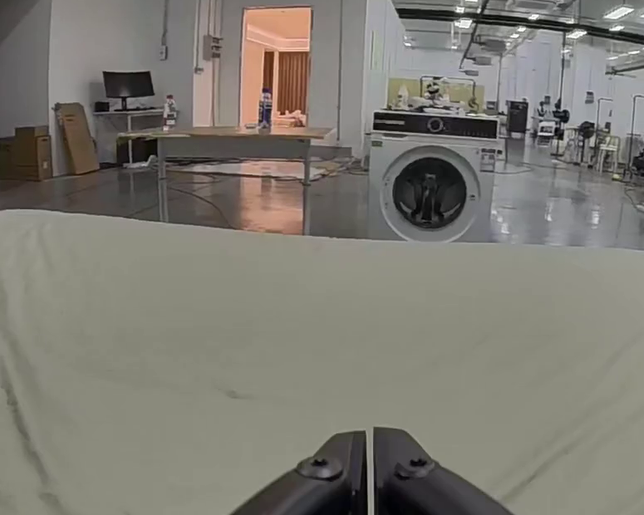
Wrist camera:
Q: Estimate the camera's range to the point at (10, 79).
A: 496.7cm
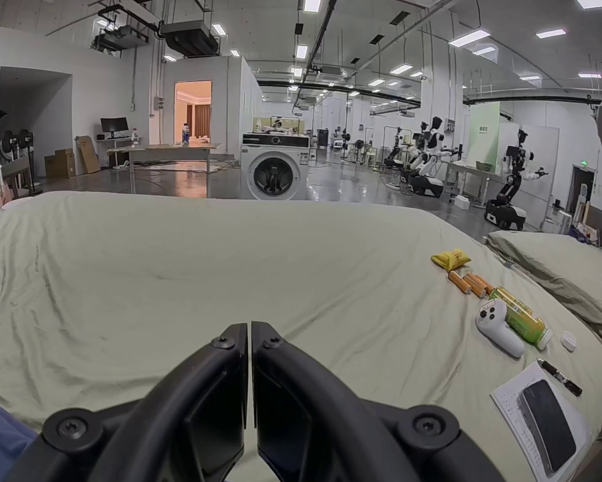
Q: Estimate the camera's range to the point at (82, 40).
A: 308.4cm
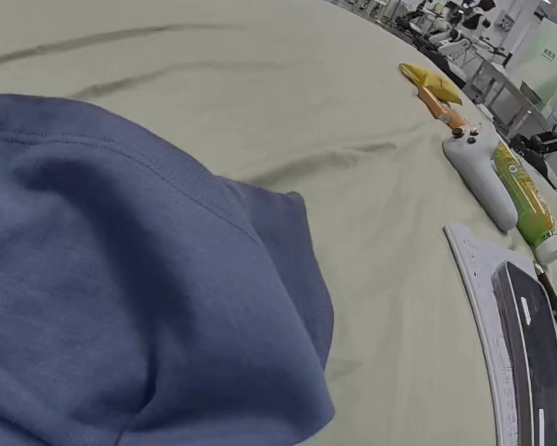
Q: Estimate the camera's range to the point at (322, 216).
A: 19.2cm
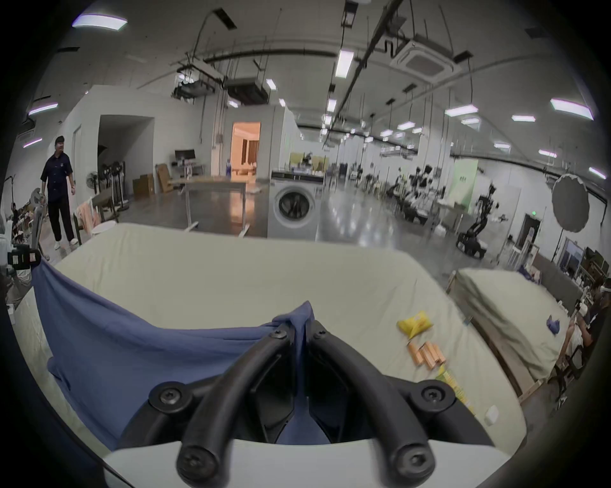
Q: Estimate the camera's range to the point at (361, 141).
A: 679.9cm
